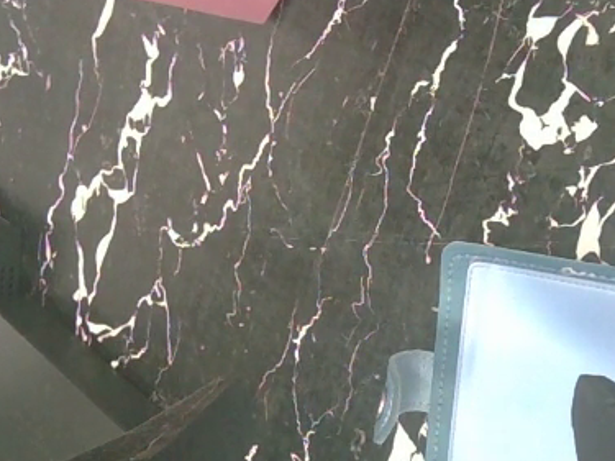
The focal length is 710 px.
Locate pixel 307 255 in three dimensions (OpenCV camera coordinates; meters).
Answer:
(0.001, 0.010, 0.285)

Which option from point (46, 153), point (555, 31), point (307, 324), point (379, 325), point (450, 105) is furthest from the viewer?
point (46, 153)

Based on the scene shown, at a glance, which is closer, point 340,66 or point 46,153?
point 340,66

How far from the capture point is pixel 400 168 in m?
0.25

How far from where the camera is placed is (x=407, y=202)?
0.25 m

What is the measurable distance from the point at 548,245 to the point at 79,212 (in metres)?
0.26

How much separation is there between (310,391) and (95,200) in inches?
6.25

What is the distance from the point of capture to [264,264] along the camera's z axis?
301 mm

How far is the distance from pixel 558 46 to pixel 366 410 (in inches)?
5.86

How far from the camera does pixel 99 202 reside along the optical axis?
377 mm

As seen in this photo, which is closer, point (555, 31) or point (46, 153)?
point (555, 31)

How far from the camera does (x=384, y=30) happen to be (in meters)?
0.25

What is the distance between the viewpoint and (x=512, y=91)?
0.22 m

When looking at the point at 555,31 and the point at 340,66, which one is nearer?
the point at 555,31

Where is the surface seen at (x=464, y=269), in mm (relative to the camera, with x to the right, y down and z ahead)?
(50, 12, 220)

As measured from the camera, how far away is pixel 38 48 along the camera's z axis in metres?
0.40

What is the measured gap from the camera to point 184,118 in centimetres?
32.7

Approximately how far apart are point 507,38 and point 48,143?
0.27 metres

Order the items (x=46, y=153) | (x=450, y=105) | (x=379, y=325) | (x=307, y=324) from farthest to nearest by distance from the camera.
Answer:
(x=46, y=153)
(x=307, y=324)
(x=379, y=325)
(x=450, y=105)

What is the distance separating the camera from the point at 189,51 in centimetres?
32.1

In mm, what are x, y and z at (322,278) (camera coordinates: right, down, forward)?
(7, 19, 280)

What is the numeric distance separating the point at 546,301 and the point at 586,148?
0.05 metres
